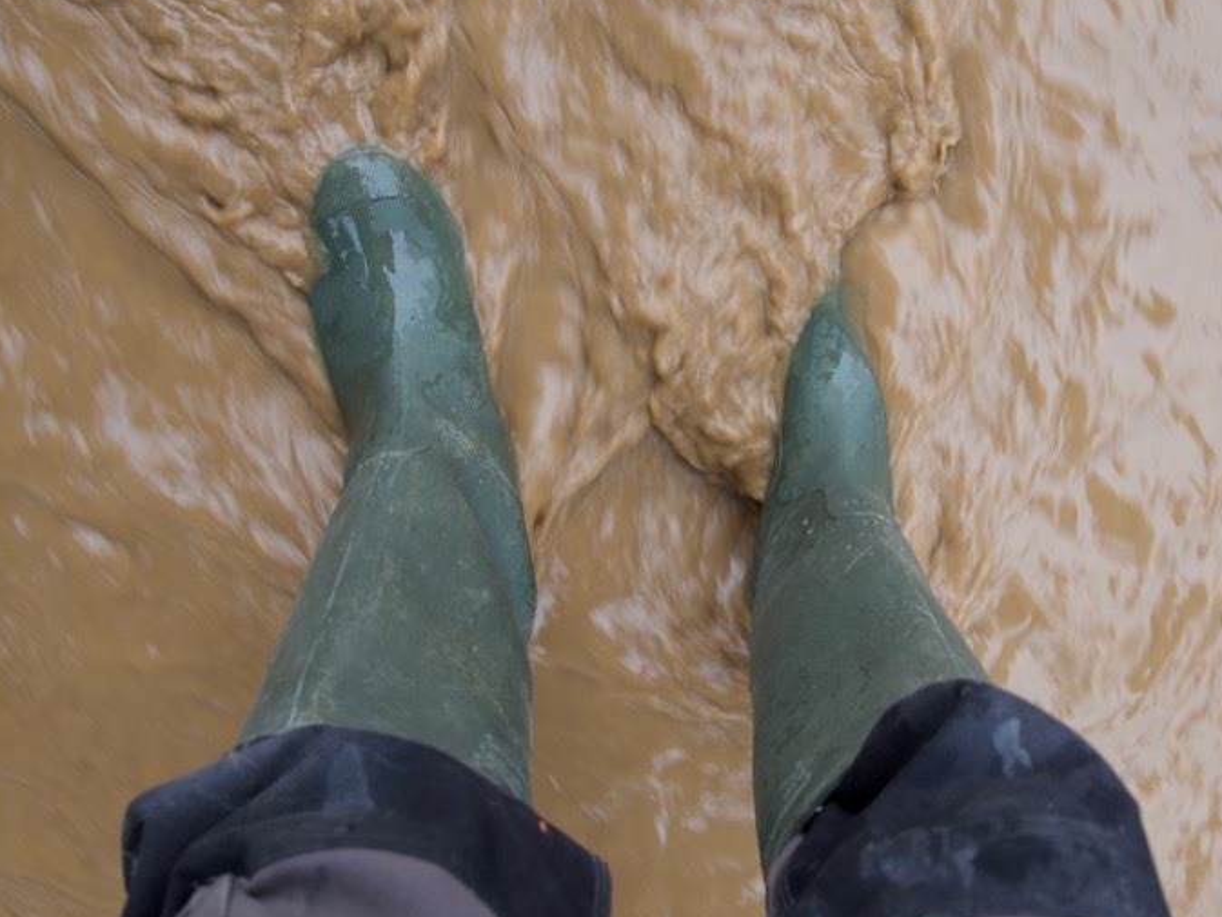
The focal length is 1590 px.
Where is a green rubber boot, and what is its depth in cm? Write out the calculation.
Pixel: (405, 493)
Edges: (385, 153), (425, 741)
Size in pixels = √((425 - 385)² + (741 - 153)²) = 589 px
Physical size ≈ 35.1 cm
Distance = focal length · physical size / size in pixels = 1590 · 35.1 / 589 = 94.8 cm
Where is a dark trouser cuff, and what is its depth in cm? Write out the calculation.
Pixel: (365, 814)
Edges: (131, 814), (611, 879)
Size in pixels = √((611 - 131)² + (879 - 814)²) = 484 px
Physical size ≈ 21.5 cm
Distance = focal length · physical size / size in pixels = 1590 · 21.5 / 484 = 70.6 cm
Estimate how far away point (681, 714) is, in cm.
115.3
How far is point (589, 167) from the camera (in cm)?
102.8
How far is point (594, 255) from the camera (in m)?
1.048
